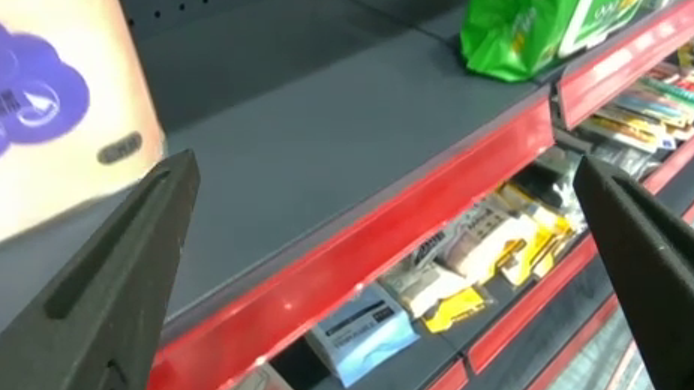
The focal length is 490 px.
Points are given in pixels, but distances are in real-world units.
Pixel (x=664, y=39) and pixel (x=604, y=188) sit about 47 cm from each other.
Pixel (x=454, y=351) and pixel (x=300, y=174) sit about 46 cm from each other.
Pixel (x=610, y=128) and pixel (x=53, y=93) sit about 98 cm from each other.
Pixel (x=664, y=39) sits 47 cm from the camera.
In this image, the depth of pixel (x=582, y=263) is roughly 79 cm.
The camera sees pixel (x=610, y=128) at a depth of 95 cm.
